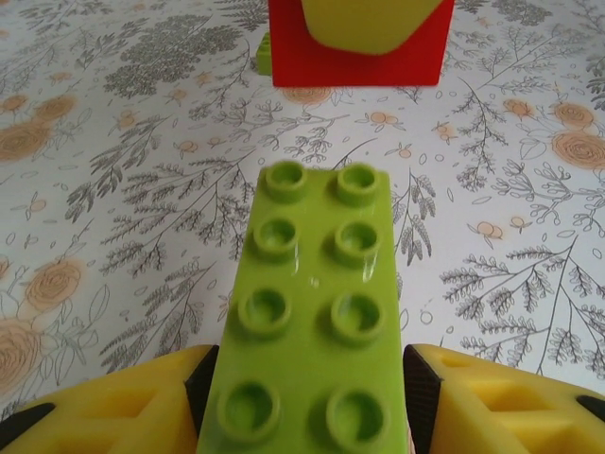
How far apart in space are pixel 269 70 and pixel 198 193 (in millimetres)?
141

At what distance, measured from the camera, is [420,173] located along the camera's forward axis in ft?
0.780

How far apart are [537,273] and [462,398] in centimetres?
15.8

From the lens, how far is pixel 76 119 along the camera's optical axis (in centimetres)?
28.3

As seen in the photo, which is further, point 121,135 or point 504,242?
point 121,135

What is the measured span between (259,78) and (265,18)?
4.57 inches

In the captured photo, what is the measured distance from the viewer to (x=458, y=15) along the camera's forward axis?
0.378 metres

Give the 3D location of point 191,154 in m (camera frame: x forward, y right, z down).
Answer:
(0.254, -0.079, -0.050)

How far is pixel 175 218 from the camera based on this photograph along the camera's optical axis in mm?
219

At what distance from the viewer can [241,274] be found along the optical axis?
2.84 inches

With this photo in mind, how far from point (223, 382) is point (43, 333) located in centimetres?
16.5

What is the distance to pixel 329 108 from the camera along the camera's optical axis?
0.930 feet

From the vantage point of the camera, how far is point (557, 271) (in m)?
0.191

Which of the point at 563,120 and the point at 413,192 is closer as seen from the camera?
the point at 413,192

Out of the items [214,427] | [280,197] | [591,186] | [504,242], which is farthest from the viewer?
[591,186]

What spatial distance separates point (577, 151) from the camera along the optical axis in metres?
0.247

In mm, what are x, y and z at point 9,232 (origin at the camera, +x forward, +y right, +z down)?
(216, -175, 3)

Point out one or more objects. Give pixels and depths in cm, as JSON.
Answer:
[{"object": "lime green brick", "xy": [306, 303], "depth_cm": 6.8}]
